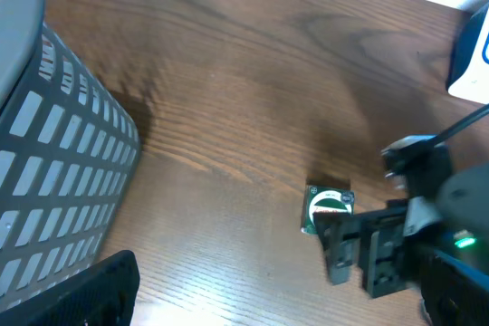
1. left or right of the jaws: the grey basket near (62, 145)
left
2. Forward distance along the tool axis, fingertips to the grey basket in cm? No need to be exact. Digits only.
12
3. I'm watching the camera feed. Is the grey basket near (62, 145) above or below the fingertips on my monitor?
above
